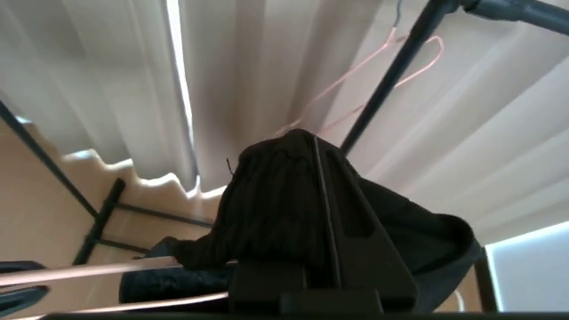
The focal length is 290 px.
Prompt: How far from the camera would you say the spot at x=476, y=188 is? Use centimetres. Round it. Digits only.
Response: 101

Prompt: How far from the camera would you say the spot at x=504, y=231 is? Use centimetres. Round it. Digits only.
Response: 124

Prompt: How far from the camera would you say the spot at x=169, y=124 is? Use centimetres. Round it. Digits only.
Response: 99

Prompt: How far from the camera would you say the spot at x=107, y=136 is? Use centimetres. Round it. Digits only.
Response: 117

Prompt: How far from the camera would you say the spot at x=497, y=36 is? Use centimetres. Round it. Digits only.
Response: 56

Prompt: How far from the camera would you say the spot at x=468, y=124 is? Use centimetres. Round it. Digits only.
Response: 76

